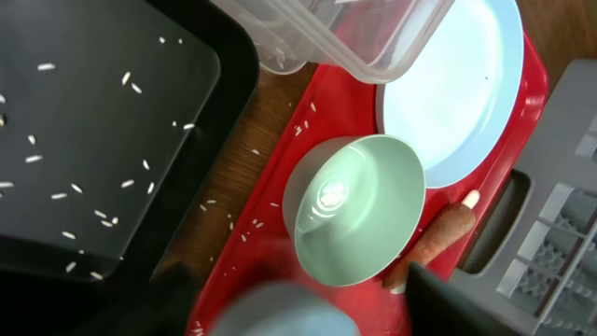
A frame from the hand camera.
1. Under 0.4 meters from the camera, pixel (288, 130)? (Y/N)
Y
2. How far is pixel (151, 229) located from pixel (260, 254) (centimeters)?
roughly 8.9 centimeters
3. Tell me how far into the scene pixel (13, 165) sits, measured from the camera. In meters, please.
It's 0.154 meters away.
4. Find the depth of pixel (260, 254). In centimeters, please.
Close to 24.4 centimeters.
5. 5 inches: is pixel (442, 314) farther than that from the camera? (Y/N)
N
